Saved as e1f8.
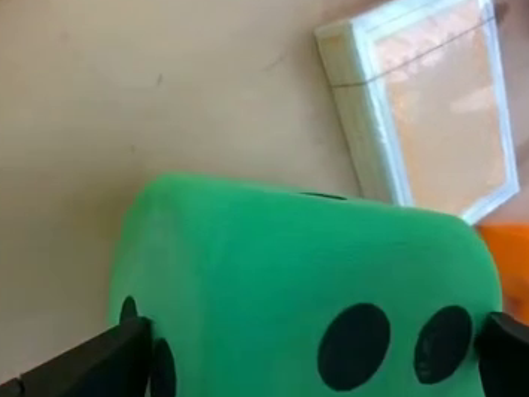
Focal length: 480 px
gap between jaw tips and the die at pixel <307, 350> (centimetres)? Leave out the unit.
2.7
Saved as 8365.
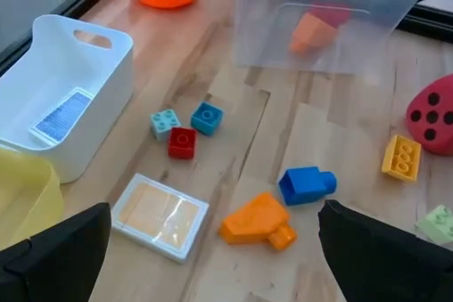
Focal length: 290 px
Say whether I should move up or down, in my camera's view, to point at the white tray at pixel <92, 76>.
up
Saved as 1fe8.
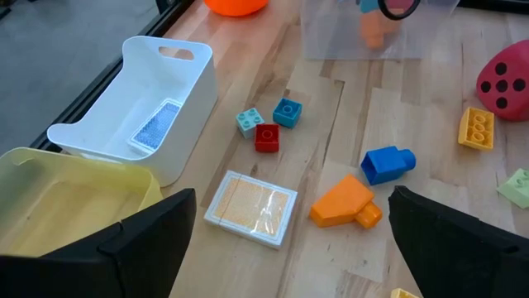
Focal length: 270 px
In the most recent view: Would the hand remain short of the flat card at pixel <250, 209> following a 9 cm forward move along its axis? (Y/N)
Y
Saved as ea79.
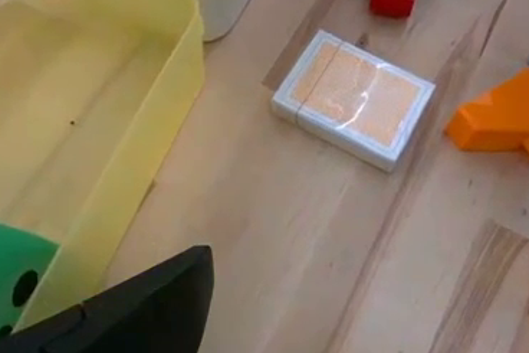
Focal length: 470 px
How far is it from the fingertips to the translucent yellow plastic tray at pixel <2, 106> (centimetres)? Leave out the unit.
31.4
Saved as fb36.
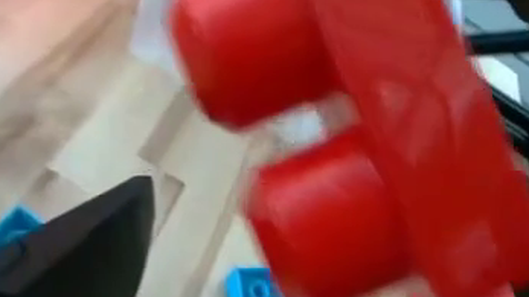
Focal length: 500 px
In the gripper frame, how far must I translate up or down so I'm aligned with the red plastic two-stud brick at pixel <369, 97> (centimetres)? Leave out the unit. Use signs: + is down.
-3.4
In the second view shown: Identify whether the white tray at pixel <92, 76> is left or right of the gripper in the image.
left
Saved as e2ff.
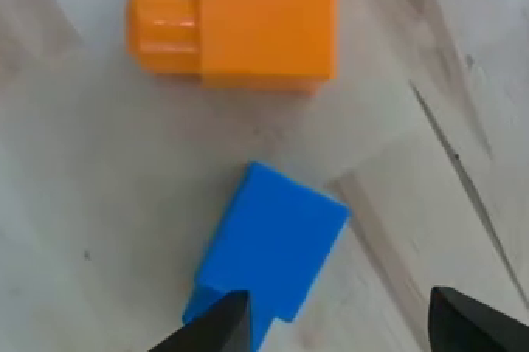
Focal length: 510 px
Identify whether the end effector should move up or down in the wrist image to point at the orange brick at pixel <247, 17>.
up
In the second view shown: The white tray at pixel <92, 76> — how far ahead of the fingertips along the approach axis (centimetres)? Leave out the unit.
34.6
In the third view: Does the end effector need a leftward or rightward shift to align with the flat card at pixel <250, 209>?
left
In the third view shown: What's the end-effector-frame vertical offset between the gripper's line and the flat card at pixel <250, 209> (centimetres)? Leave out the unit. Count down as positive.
10.9
